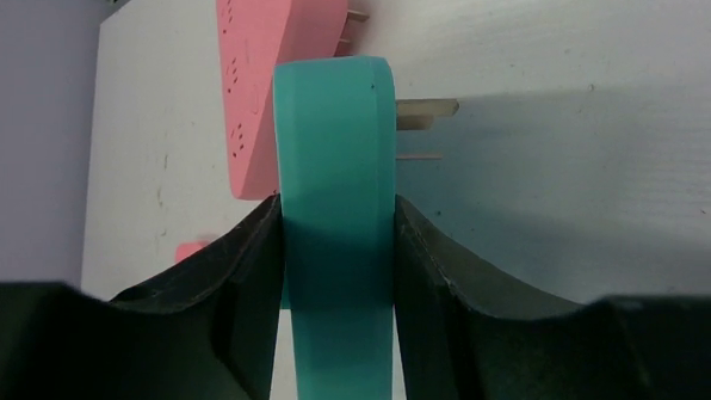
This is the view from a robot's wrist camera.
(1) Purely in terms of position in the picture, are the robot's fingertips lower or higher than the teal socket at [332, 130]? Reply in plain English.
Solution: The robot's fingertips are lower in the picture.
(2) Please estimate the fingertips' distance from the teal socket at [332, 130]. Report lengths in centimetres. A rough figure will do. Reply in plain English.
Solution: The separation between the fingertips and the teal socket at [332, 130] measures 4 centimetres.
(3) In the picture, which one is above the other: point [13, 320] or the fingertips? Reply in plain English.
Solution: In the picture, the fingertips are above point [13, 320].
